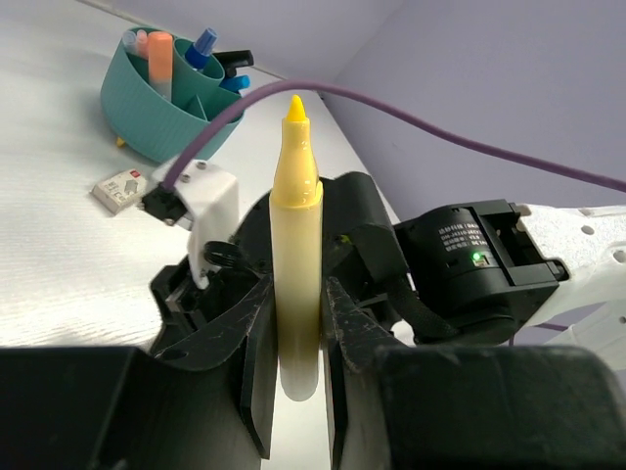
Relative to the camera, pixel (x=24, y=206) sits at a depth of 32.4 cm.
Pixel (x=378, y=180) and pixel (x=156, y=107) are 64.7 cm apart.
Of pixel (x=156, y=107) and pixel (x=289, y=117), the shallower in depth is pixel (x=289, y=117).
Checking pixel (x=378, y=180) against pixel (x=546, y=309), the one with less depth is pixel (x=546, y=309).
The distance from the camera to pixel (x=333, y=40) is 88.8 cm.
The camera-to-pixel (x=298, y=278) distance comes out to 11.2 cm.
